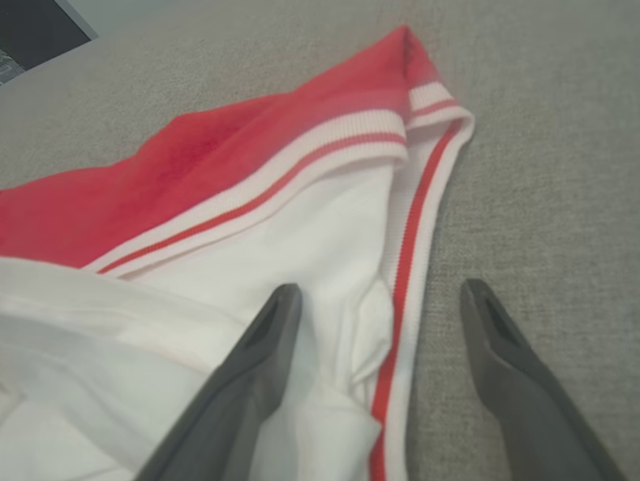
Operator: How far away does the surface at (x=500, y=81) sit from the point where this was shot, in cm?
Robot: Roughly 12.8 centimeters
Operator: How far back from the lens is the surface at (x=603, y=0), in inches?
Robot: Roughly 5.0 inches
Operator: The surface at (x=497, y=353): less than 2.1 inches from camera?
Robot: No
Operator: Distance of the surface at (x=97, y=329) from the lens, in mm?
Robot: Roughly 125 millimeters
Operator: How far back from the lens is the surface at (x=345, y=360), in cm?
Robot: Roughly 9.3 centimeters
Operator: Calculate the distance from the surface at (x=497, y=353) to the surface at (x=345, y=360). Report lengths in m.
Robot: Roughly 0.035 meters
